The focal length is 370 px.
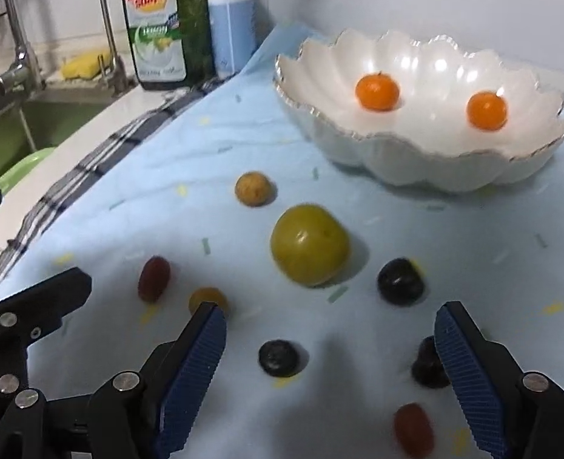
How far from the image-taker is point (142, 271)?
0.759ft

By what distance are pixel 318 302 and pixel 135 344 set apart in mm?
113

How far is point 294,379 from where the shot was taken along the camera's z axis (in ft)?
0.61

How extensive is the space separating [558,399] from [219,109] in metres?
0.40

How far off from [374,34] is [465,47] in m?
0.12

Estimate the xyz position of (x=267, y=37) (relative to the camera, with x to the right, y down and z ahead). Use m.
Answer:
(-0.025, -0.256, 0.456)

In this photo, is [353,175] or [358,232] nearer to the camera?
[358,232]

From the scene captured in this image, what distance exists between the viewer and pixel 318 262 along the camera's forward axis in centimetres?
20.7

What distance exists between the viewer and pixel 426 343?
0.587 feet

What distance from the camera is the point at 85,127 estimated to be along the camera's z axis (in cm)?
42.0

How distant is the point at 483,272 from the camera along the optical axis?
22.2 centimetres

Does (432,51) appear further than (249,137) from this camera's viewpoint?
Yes

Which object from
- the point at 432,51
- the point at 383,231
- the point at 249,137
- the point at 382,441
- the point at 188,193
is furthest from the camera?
the point at 432,51

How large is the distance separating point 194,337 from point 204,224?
17.9cm

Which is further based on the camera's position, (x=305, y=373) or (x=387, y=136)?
(x=387, y=136)

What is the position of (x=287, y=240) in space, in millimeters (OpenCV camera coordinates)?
(3, 6, 211)

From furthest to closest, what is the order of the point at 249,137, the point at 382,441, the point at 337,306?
the point at 249,137
the point at 337,306
the point at 382,441

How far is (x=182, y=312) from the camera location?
0.22m

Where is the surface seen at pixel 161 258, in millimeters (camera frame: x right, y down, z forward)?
(-80, 20, 237)

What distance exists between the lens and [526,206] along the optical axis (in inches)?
10.32

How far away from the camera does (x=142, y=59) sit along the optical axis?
440 mm

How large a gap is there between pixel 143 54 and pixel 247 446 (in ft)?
1.51

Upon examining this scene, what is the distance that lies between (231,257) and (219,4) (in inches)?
13.05
